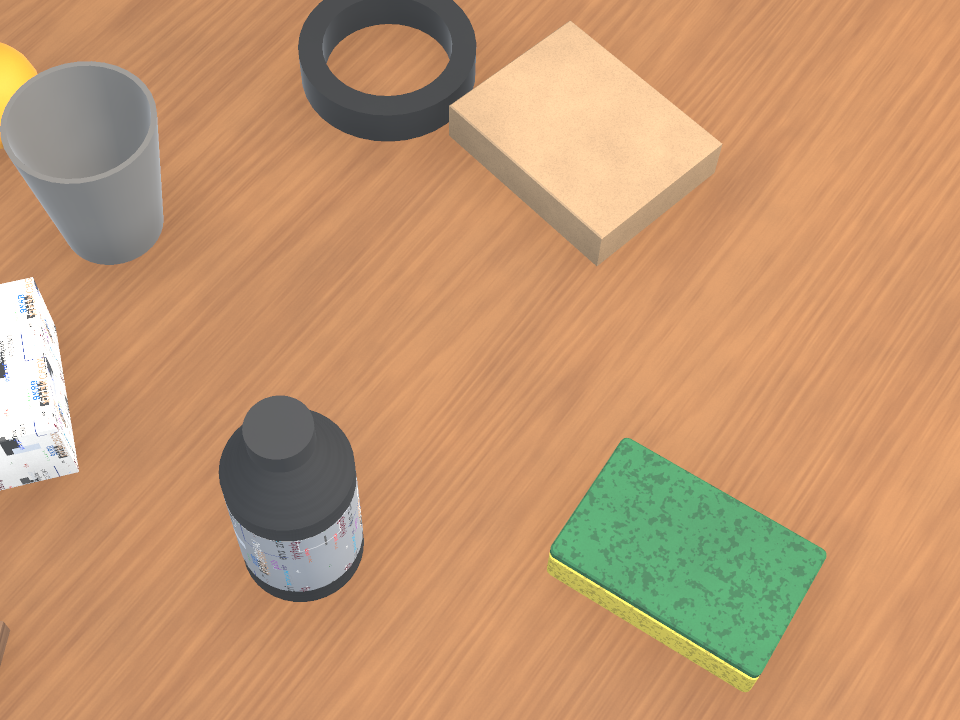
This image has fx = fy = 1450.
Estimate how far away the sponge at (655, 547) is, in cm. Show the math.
Actual size ≈ 11.3 cm
Endpoints: (579, 503), (788, 623)
Size in pixels = √((788 − 579)² + (623 − 503)²) = 241 px
Depth = focal length × actual size ÷ size in pixels = 1450 × 11.3 ÷ 241 = 68.0 cm
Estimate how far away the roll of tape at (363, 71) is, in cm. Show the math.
Actual size ≈ 10.0 cm
Endpoints: (301, 71), (474, 71)
Size in pixels = 474 − 301 = 173 px
Depth = focal length × actual size ÷ size in pixels = 1450 × 10.0 ÷ 173 = 83.8 cm
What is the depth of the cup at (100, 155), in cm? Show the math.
Actual size ≈ 10.7 cm
Endpoints: (43, 71), (157, 239)
Size in pixels = √((157 − 43)² + (239 − 71)²) = 203 px
Depth = focal length × actual size ÷ size in pixels = 1450 × 10.7 ÷ 203 = 76.4 cm
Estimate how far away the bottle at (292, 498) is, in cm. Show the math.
Actual size ≈ 5.8 cm
Endpoints: (230, 517), (356, 479)
Size in pixels = √((356 − 230)² + (517 − 479)²) = 132 px
Depth = focal length × actual size ÷ size in pixels = 1450 × 5.8 ÷ 132 = 63.7 cm
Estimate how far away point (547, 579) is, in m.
0.714
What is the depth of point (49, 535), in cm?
71.8
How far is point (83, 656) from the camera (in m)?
0.689
